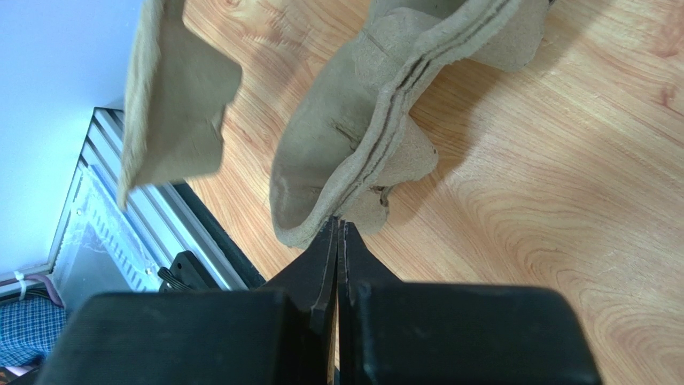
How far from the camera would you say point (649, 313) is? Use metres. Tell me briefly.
0.164 m.
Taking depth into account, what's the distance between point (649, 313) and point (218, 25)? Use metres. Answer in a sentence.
They're about 0.345 m apart.
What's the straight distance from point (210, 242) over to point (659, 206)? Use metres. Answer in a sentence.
The distance is about 0.328 m.
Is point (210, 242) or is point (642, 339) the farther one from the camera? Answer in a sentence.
Point (210, 242) sits farther back.
